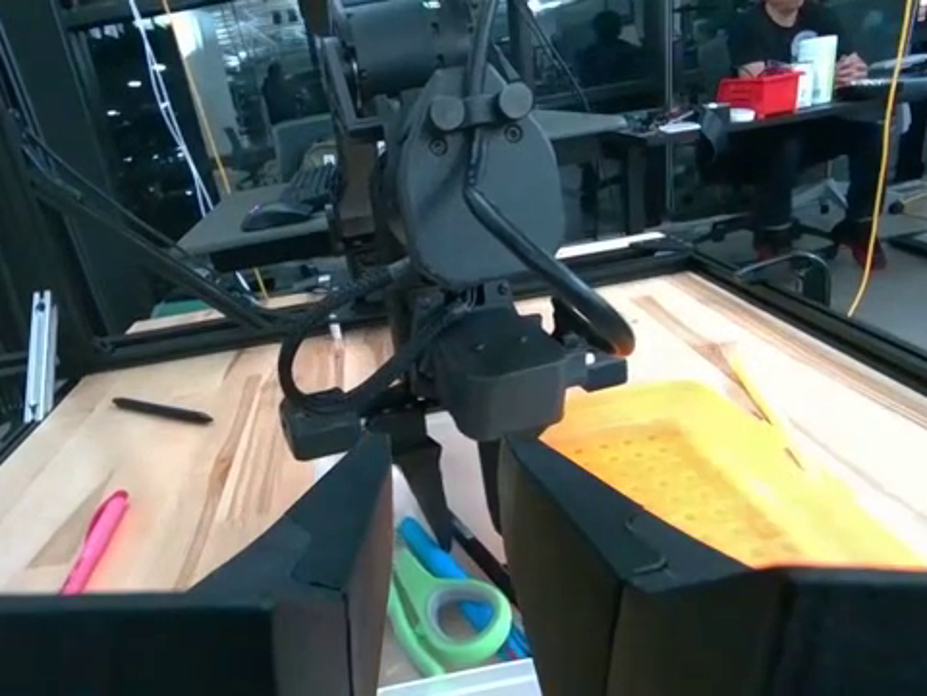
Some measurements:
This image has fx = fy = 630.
the depth at the blue pen? Roughly is fine. Write numbers in words.
Thirteen inches
To get the blue pen straight ahead of the gripper, up or down in its camera view?
Down
